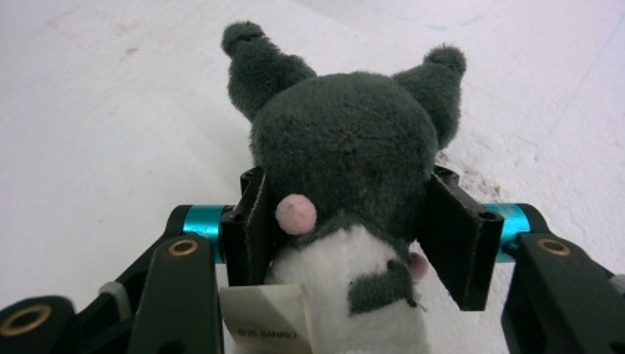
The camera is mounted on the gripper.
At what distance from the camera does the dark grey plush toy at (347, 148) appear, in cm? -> 8.3 cm
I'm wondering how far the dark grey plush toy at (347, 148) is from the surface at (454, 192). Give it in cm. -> 3.0 cm
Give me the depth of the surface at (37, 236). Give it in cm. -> 16.5 cm
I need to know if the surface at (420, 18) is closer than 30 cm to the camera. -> yep
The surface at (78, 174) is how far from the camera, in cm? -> 18.2 cm
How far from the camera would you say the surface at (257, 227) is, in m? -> 0.081 m
